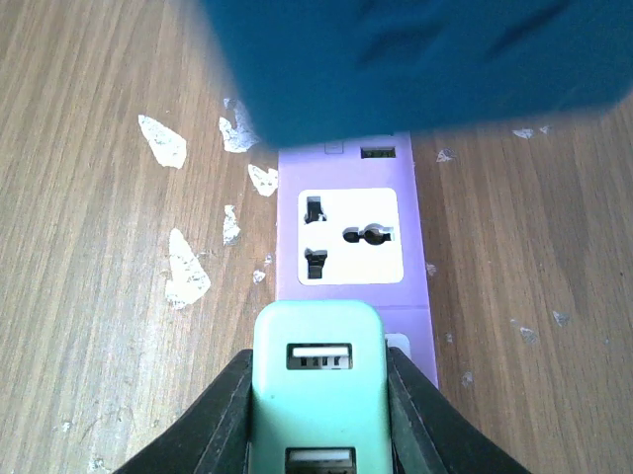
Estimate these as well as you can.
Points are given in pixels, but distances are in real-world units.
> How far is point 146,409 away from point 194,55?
Roughly 16.7 centimeters.
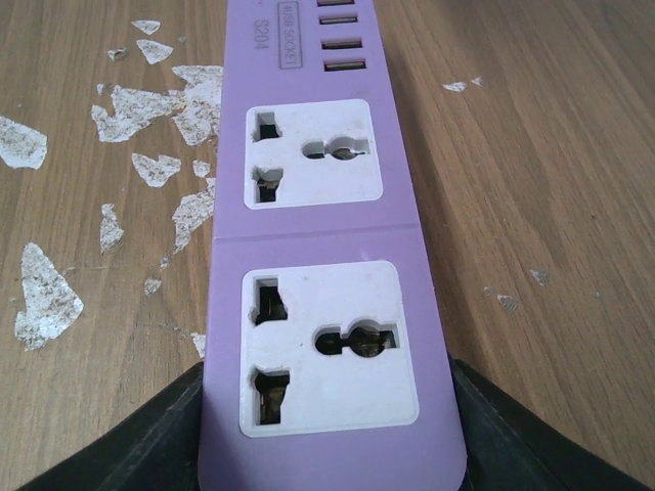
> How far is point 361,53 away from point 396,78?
Roughly 4.9 centimeters.
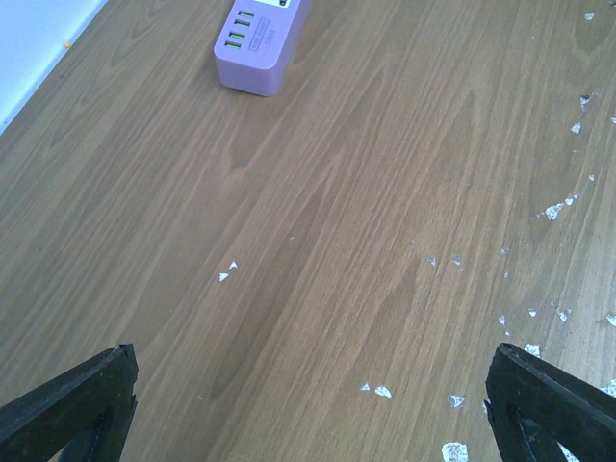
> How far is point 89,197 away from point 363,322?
Roughly 23.1 centimeters.
